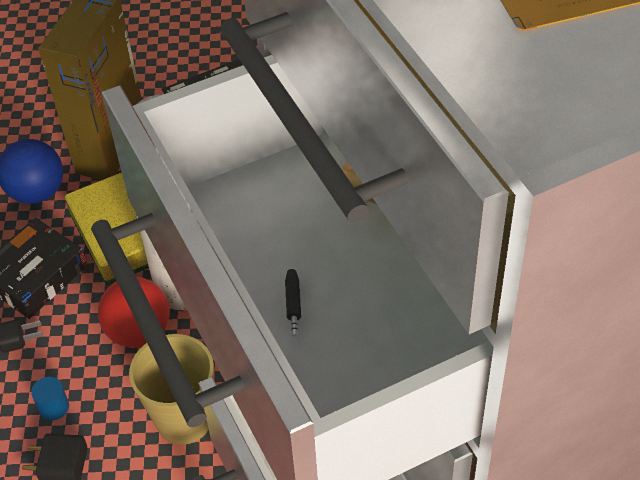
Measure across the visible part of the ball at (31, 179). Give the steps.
Actual size ≈ 6.5 cm
Edges: (31, 139), (31, 203)
Size in pixels = 203 − 139 = 64 px
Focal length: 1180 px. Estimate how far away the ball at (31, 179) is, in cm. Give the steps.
Depth = focal length × actual size ÷ size in pixels = 1180 × 6.5 ÷ 64 = 119.8 cm
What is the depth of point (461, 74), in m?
0.511
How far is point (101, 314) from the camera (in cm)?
108.7
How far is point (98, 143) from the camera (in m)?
1.201
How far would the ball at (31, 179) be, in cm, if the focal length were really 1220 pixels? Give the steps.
Depth = focal length × actual size ÷ size in pixels = 1220 × 6.5 ÷ 64 = 123.9 cm
